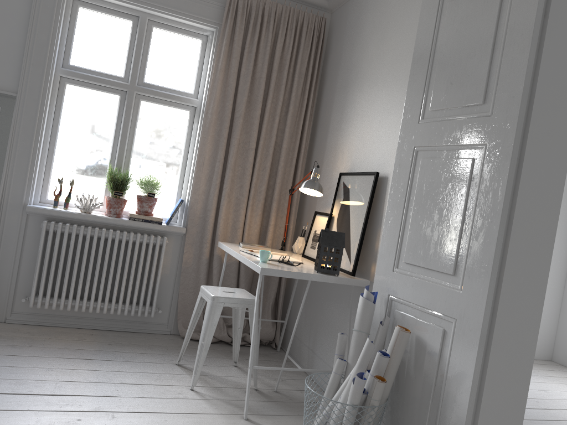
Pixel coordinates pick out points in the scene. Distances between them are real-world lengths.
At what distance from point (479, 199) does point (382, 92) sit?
1261 millimetres

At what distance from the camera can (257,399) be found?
278 cm

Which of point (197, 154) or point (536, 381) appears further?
point (536, 381)

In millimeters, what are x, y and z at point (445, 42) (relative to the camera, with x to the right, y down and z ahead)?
(746, -777, 2263)

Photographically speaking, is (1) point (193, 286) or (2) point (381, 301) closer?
(2) point (381, 301)

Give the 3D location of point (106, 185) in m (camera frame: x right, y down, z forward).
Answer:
(-1.31, -0.19, 3.63)

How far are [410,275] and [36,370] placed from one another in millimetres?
2049

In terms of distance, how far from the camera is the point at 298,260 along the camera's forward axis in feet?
9.91

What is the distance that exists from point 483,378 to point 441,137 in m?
1.03

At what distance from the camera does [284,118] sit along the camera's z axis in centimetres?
388

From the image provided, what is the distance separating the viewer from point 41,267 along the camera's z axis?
3441 millimetres

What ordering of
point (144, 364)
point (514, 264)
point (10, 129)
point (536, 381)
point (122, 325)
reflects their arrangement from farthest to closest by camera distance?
point (536, 381) > point (122, 325) > point (10, 129) > point (144, 364) > point (514, 264)

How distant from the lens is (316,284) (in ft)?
11.4

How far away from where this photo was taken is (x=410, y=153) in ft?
7.76

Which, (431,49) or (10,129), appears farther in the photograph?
(10,129)

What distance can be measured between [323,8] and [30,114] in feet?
7.73

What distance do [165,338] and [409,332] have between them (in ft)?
6.86

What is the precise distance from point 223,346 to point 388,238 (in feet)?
5.92

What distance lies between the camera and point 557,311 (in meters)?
5.04

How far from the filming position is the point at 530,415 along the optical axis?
3.29 metres

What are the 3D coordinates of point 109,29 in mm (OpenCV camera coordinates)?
(-1271, -1331, 3595)

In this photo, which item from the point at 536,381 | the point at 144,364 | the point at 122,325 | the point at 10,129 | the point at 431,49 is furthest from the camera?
the point at 536,381

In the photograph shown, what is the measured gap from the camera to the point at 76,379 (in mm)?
2632
